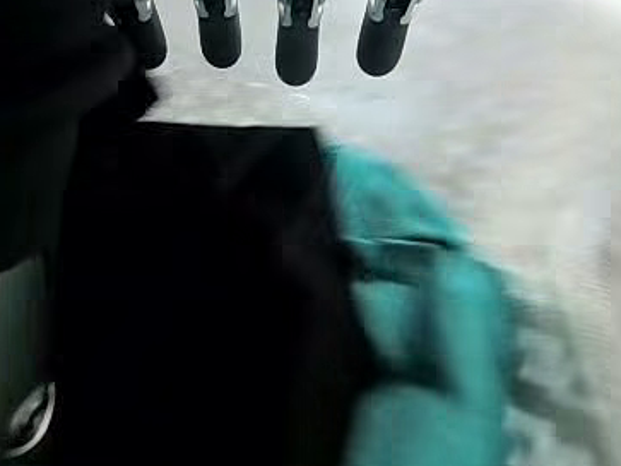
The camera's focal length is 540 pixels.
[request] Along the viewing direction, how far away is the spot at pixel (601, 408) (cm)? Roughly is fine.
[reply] 13 cm
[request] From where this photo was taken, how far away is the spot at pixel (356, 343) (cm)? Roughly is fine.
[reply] 13 cm
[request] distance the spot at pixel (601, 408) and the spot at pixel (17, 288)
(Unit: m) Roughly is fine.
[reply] 0.12 m
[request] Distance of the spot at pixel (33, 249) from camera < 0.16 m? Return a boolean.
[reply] true
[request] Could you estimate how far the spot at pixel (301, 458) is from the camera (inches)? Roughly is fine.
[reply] 4 in
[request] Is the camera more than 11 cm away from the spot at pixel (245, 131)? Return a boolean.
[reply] true
